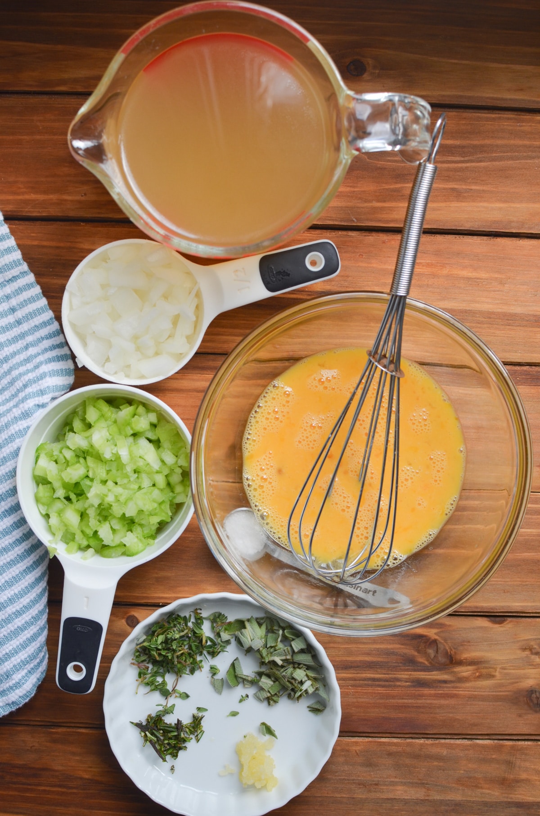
The black grip on handle at (x=299, y=265) sits 43.5cm from the camera.
The 3D distance between the spot at pixel (x=402, y=124) and the metal whisk at (x=378, y=404) comes to 13.3cm.
Looking through the camera, the metal whisk is about 42.7cm away.
